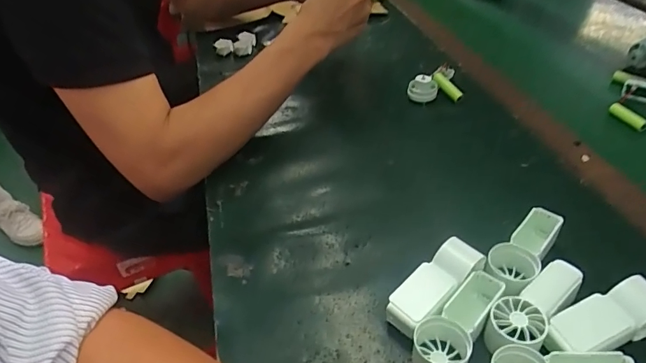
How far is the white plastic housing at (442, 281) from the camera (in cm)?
36.6
